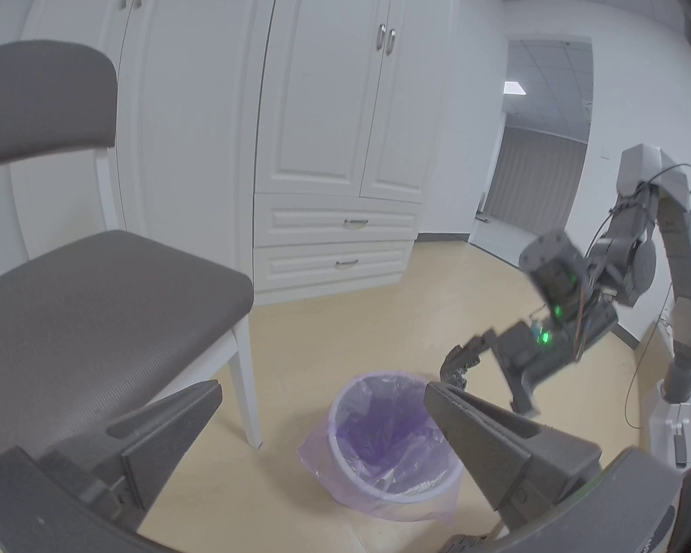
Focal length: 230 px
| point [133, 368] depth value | 107 mm |
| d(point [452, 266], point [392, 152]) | 1128 mm |
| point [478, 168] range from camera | 1975 mm |
